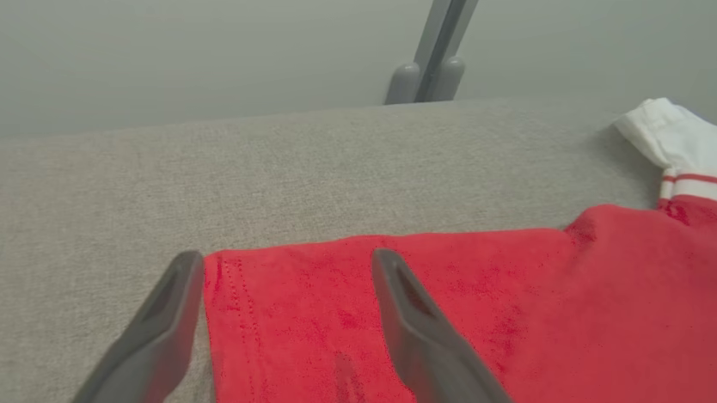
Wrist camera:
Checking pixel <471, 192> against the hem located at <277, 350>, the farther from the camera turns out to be pixel <471, 192>.
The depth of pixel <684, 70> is 85.6 centimeters.
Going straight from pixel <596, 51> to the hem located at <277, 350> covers 77.0 centimeters.
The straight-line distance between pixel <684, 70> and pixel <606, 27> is 26.6 centimeters.
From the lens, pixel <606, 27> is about 70.6 centimeters away.
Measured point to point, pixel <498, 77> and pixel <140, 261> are 65.2 centimeters apart.
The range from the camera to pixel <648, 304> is 19.7 centimeters.
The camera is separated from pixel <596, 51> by 73.8 centimeters.
